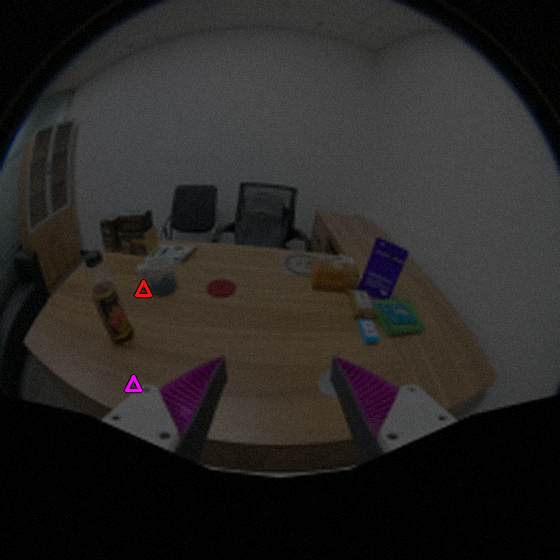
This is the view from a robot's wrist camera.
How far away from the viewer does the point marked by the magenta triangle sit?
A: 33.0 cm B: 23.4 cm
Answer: A
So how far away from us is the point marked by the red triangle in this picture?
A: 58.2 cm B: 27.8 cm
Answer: A
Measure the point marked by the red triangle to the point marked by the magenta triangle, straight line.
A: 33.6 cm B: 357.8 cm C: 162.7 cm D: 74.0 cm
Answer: A
